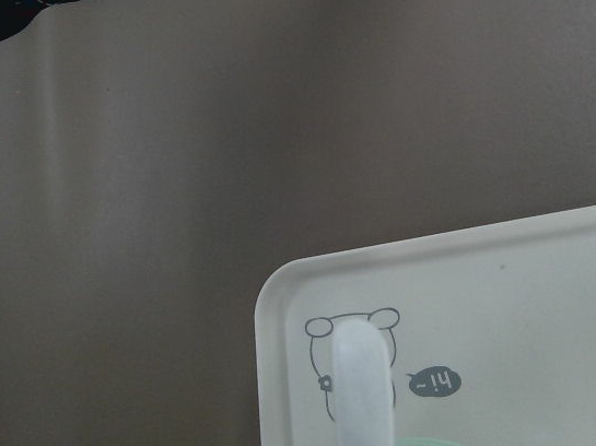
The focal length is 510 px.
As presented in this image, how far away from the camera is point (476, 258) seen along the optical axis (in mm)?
282

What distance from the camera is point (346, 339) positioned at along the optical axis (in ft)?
0.521

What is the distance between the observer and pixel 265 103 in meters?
0.372

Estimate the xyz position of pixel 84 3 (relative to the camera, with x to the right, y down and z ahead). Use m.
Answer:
(-0.201, -0.207, 0.487)

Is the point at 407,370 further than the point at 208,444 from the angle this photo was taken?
No

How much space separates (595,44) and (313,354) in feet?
0.808

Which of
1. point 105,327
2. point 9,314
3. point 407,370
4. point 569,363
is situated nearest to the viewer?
point 569,363

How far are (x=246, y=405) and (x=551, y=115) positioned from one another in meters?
0.254

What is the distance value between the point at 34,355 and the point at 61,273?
6.6 centimetres

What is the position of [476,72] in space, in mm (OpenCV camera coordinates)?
(111, -93, 310)

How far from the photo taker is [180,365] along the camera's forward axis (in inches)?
13.66

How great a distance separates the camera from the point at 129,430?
1.152 feet

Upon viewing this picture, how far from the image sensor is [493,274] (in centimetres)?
27.6

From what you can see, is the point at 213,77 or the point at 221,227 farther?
the point at 213,77

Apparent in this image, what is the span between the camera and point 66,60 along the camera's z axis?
47.7 cm

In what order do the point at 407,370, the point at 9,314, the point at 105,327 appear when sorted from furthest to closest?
the point at 9,314 > the point at 105,327 > the point at 407,370

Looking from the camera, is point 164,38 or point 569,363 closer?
point 569,363

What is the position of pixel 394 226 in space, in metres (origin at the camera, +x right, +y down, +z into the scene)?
(0.059, 0.002, 0.308)

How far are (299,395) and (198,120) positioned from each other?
0.714 ft

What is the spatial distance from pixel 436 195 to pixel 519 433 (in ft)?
0.450

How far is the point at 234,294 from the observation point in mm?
343

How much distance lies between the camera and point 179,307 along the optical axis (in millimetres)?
359

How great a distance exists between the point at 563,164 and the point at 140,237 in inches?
11.56
